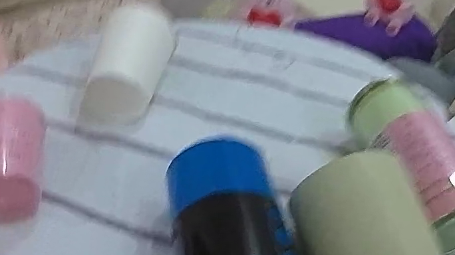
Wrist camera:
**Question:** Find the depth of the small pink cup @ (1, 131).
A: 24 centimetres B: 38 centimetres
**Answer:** A

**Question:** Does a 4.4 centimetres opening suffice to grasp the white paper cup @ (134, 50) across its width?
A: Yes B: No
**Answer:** B

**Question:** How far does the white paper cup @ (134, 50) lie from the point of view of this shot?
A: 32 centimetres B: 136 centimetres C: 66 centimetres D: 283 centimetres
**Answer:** A

